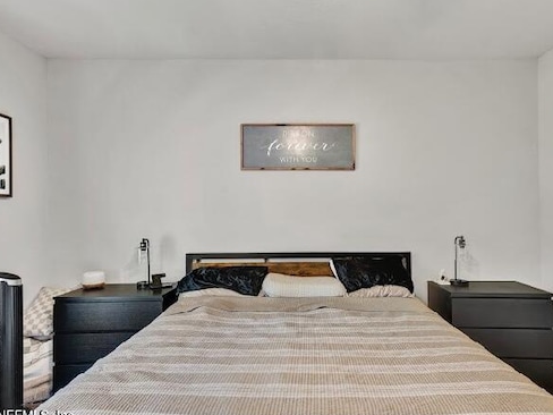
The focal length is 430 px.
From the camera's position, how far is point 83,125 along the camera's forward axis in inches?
144

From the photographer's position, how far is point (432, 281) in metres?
3.42

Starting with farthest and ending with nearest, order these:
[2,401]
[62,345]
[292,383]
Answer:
1. [62,345]
2. [2,401]
3. [292,383]

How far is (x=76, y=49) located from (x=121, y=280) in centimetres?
185

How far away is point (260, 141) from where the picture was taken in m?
3.56

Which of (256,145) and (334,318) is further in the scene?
(256,145)

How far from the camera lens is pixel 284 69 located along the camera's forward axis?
3542mm

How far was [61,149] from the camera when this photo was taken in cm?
367

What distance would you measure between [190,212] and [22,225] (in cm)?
121

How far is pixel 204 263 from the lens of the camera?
3.56 metres

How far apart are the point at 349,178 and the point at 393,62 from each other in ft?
3.39

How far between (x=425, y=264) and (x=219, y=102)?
2.17 metres

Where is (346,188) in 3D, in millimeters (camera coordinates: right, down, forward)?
(580, -156, 3528)

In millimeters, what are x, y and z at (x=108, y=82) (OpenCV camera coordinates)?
(-1378, -1035, 3643)

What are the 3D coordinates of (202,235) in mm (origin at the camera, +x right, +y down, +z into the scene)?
(-601, 225, 3599)

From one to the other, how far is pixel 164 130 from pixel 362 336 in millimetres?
2365

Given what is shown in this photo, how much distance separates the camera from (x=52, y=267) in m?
3.67

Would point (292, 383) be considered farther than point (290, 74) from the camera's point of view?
No

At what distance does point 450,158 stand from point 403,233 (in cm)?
73

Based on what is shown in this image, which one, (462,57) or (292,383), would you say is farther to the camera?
(462,57)

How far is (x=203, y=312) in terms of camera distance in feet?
8.51

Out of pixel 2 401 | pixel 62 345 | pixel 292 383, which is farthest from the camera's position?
pixel 62 345

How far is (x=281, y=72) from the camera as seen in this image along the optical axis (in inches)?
140
